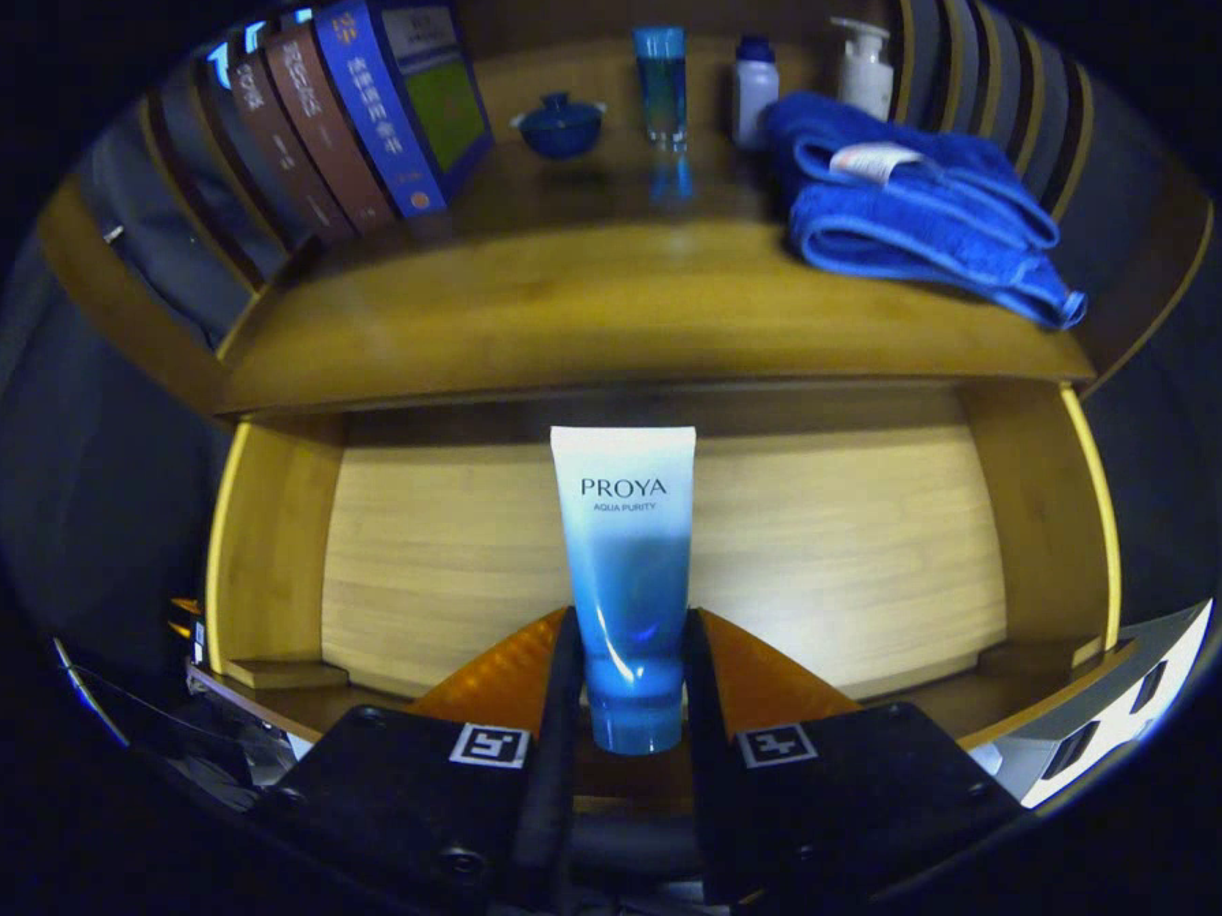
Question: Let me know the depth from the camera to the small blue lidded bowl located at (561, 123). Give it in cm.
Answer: 23.4

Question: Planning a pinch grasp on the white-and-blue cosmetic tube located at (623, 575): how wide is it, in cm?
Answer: 3.4

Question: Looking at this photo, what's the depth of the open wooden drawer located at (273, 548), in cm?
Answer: 21.3

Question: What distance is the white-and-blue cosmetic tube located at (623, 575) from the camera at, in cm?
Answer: 12.1

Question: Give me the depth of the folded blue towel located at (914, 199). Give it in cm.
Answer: 14.5

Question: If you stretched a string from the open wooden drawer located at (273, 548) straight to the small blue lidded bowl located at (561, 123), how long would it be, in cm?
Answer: 38.6

